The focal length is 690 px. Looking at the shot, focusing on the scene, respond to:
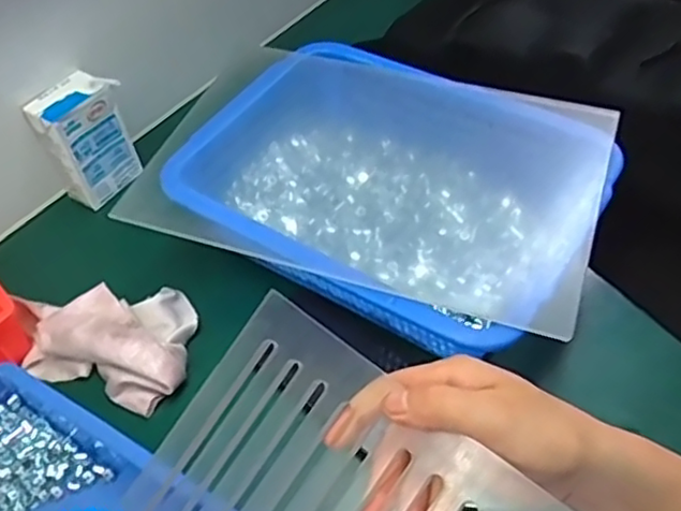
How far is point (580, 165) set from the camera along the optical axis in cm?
53.8

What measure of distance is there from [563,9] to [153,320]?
44.5 centimetres

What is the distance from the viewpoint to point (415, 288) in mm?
541

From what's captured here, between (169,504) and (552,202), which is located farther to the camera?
(552,202)

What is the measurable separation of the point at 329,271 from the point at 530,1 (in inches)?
13.13

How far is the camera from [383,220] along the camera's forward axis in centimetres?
58.8

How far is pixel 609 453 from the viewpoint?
33.4 centimetres

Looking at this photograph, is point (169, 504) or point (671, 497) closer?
point (671, 497)

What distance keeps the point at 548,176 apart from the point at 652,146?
5.54 inches

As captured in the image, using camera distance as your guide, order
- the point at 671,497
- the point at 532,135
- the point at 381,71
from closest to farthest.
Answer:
the point at 671,497
the point at 532,135
the point at 381,71

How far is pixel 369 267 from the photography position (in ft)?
1.818

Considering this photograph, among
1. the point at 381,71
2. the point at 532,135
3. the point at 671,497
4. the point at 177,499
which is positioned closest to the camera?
the point at 671,497

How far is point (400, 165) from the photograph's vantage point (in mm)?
609

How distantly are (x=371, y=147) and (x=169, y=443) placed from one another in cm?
33.2

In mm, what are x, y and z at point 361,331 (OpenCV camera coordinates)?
(17, 61, 560)

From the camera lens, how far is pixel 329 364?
0.365 m

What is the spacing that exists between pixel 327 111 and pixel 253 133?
0.079 m

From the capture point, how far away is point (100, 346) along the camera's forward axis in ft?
1.719

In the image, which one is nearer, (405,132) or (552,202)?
(552,202)

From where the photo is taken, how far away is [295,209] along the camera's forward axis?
0.594 meters

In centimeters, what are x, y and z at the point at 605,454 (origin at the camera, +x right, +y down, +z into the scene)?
(12.7, 9.5, 33.2)

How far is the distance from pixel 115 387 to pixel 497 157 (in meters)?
0.355

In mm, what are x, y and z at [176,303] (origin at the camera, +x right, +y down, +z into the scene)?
(-135, 39, 574)
